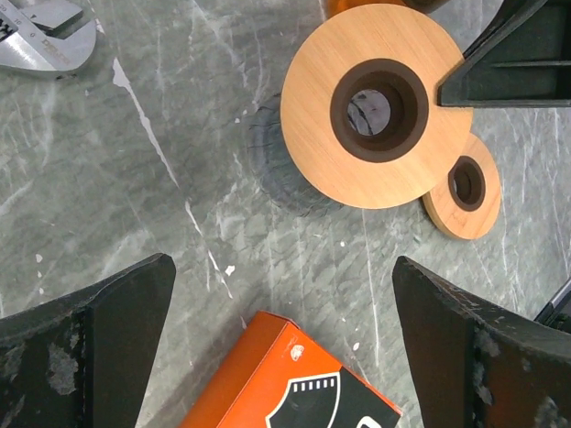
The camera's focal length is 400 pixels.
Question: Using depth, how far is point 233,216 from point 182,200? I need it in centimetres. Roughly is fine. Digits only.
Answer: 4

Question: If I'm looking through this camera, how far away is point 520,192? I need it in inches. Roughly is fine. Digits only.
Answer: 20

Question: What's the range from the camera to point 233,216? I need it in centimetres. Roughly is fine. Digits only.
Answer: 32

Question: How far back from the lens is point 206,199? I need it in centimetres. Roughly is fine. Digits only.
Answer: 31

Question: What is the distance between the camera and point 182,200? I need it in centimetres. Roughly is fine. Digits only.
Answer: 30

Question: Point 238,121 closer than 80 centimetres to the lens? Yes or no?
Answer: yes

